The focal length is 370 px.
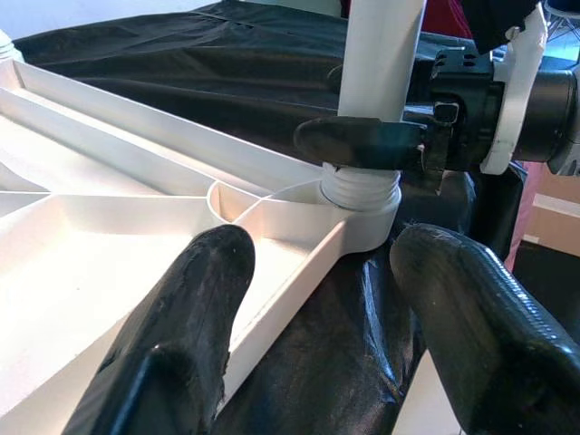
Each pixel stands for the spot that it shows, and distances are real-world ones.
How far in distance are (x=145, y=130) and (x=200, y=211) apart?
132 mm

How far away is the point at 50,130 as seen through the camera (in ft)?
1.050

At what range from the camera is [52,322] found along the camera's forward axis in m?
0.185

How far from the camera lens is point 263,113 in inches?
14.11

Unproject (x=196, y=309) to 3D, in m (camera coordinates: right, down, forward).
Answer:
(-0.018, 0.016, 0.066)

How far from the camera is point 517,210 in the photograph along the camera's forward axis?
27.6cm

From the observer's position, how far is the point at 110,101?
322mm

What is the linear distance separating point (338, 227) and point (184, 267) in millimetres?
144

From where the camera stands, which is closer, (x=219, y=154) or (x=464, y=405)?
(x=464, y=405)

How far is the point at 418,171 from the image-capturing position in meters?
0.206

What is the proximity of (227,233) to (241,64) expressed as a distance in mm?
442

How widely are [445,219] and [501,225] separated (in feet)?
0.133

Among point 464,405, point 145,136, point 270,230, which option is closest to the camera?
point 464,405

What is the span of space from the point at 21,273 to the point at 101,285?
4.8cm

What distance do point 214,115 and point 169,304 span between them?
32.4 cm

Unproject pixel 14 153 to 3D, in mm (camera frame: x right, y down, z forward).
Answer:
(-232, -54, 301)

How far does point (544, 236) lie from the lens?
3.049 ft

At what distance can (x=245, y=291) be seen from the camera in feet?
0.315

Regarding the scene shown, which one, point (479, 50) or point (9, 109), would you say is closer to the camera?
point (479, 50)

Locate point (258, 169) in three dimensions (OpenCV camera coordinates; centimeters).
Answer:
(-2.5, -3.5, 26.1)

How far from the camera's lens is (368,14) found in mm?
184

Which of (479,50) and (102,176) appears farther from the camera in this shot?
(102,176)

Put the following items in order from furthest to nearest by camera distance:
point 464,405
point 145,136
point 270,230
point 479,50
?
point 145,136 → point 270,230 → point 479,50 → point 464,405
